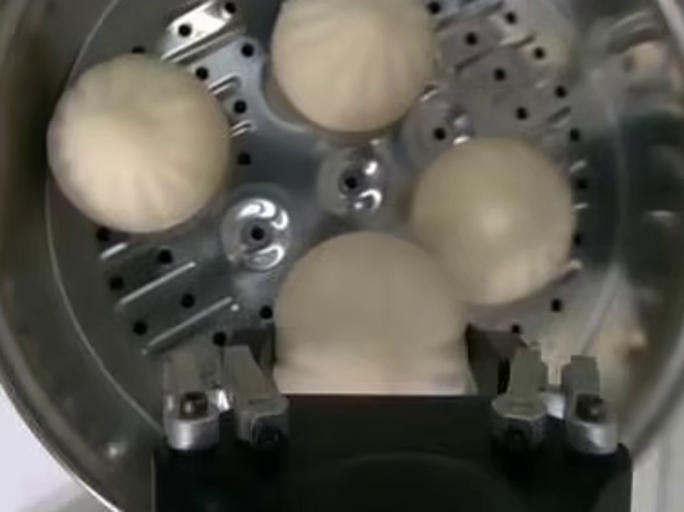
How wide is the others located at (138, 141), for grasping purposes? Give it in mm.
The others located at (138, 141): about 71 mm.
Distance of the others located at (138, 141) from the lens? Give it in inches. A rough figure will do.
Maybe 9 in.
